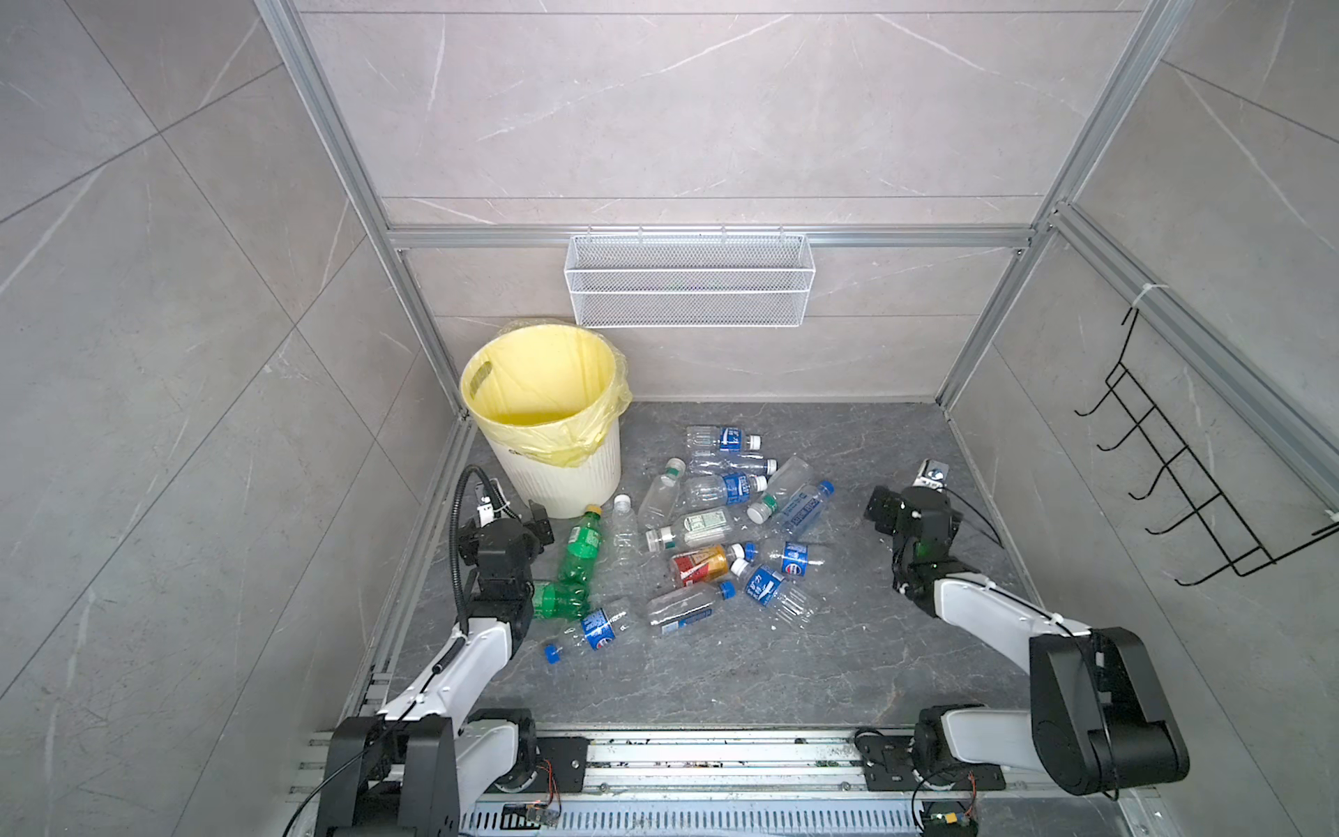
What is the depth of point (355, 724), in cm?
42.9
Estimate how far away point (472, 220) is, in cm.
92.6
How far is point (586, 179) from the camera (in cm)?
87.3
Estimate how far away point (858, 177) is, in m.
0.871
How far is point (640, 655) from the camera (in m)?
0.855
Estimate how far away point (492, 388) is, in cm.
95.2
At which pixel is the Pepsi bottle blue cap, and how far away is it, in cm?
(598, 628), 82.7 cm
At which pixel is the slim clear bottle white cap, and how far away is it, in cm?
(627, 552), 97.3 cm
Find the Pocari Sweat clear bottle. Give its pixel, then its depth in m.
(710, 489), 1.054 m
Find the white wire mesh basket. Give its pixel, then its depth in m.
(729, 293), 0.952 m
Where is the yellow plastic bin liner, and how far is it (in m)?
(554, 392), 1.033 m
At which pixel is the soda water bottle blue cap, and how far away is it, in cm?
(807, 503), 98.2 cm
